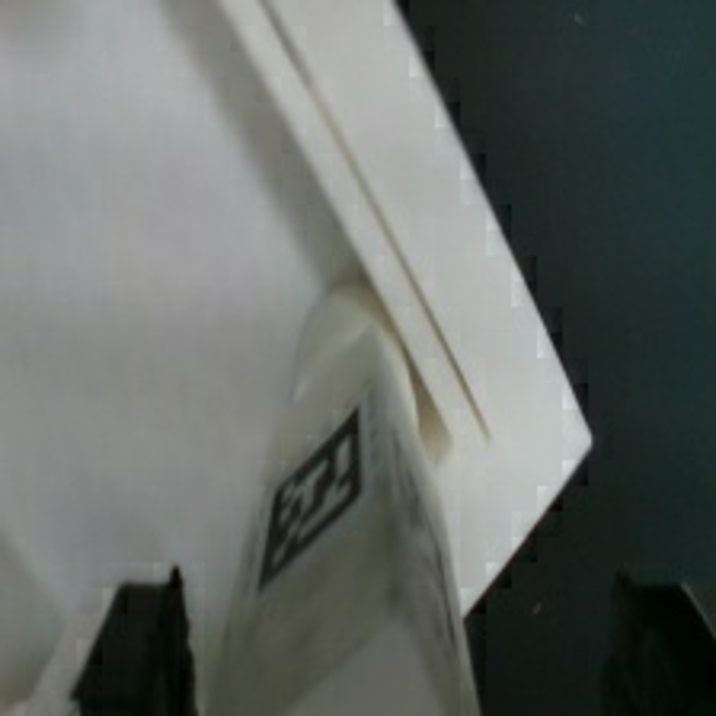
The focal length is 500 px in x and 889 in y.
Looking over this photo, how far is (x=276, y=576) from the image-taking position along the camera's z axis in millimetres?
85

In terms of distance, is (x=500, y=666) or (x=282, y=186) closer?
(x=282, y=186)

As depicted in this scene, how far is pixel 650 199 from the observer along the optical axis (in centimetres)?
15.9

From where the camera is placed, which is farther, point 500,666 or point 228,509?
point 500,666

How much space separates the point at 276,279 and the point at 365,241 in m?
0.04

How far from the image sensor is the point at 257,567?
0.09m

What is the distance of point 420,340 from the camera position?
0.429 ft

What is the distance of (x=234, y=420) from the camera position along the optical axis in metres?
0.16

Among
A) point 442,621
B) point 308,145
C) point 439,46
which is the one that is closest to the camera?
point 442,621

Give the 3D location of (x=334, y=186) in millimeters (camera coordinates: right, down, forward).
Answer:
(-7, -23, 122)

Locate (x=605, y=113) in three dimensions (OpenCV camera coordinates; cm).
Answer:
(7.3, -4.1, 15.3)

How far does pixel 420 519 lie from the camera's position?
0.295 ft

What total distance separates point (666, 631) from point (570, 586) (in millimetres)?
117

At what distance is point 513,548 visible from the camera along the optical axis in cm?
14.5

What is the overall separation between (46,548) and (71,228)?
60mm

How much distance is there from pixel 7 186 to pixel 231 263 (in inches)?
2.43

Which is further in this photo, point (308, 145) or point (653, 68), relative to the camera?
point (653, 68)

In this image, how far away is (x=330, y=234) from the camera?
15.0 cm

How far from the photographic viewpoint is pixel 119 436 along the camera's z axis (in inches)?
6.16

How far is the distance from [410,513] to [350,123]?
60 mm

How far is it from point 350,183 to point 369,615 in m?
0.07

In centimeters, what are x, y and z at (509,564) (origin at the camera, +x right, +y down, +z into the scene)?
(5.2, 4.2, 18.0)

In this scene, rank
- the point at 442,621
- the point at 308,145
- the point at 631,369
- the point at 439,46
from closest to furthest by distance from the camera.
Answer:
the point at 442,621 → the point at 308,145 → the point at 439,46 → the point at 631,369
